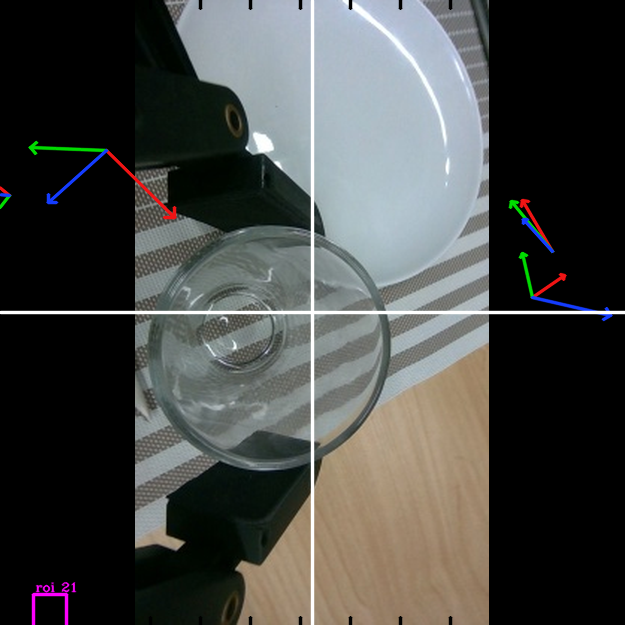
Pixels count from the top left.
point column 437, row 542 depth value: 22.9 cm
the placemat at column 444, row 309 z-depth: 23.0 cm
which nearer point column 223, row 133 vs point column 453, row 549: Point column 223, row 133
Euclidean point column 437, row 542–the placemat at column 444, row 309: 16.6 cm
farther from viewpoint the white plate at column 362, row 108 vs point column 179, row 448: The white plate at column 362, row 108
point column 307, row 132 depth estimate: 19.6 cm
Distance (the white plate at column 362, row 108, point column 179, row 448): 23.3 cm
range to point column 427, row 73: 21.3 cm
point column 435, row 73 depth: 21.2 cm
